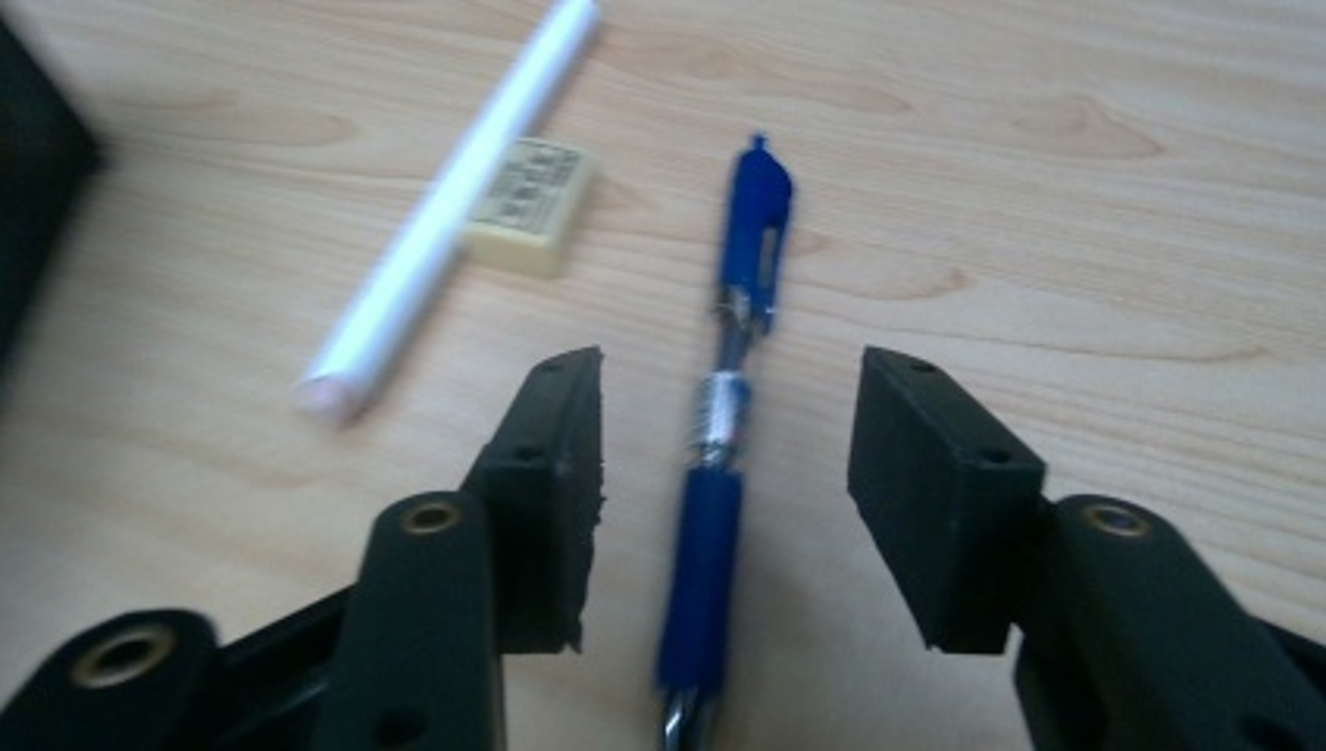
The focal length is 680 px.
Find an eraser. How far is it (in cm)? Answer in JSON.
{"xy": [526, 214], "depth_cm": 15.4}
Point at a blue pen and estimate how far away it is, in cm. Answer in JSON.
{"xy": [692, 649], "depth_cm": 11.3}
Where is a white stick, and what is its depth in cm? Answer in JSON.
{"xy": [348, 370], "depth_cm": 13.6}
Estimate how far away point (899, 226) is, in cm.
16.9
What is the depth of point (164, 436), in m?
0.14
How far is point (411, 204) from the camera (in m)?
0.17
